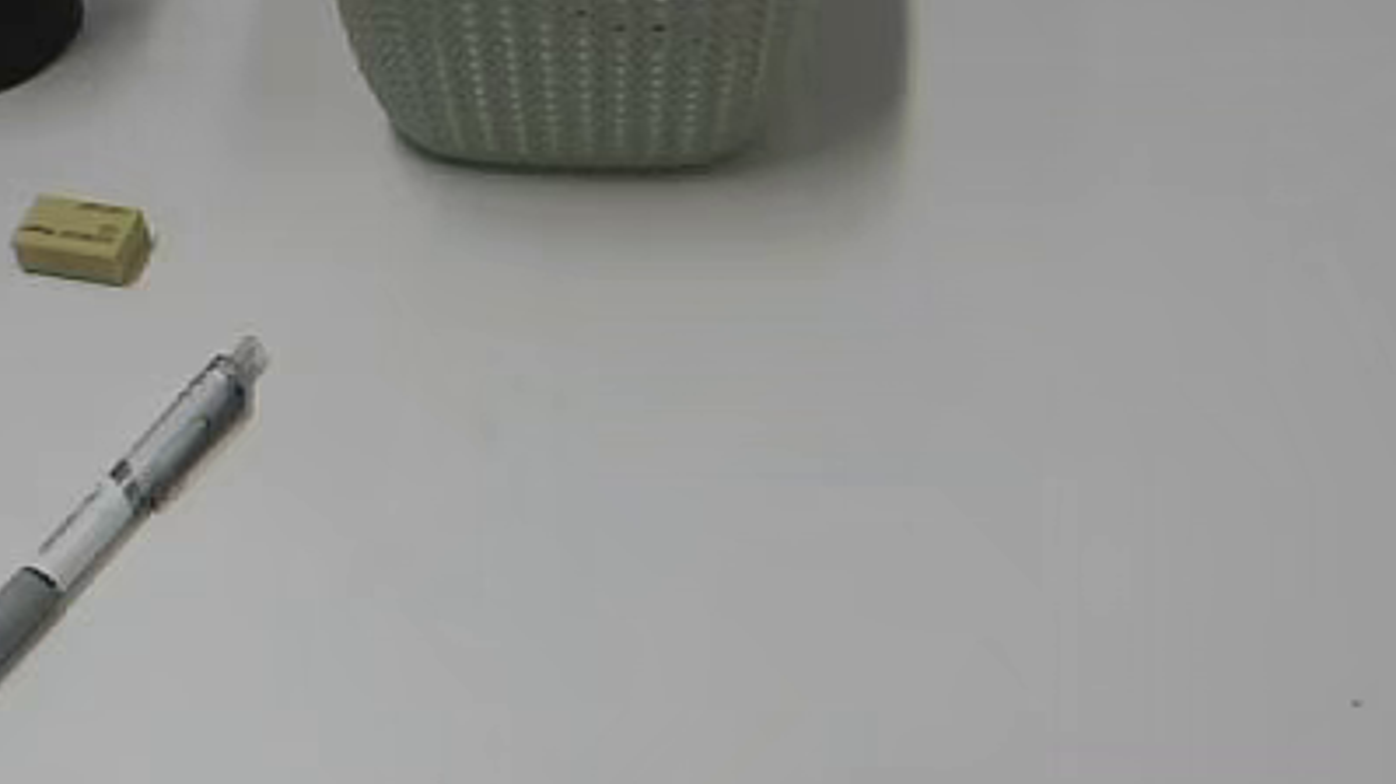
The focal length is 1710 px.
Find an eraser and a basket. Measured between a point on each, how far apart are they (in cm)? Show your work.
Eraser: at (75, 236), depth ≈ 49.1 cm
Basket: at (502, 61), depth ≈ 48.2 cm
Offset in the image plane ≈ 13.1 cm
Depth offset = 49.1 - 48.2 = 0.9 cm
Total distance = √(offset in the image plane² + depth offset²) = √(13.1² + 0.9²) = 13.1 cm
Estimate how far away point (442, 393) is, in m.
0.465
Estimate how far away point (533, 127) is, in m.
0.502
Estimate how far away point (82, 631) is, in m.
0.418
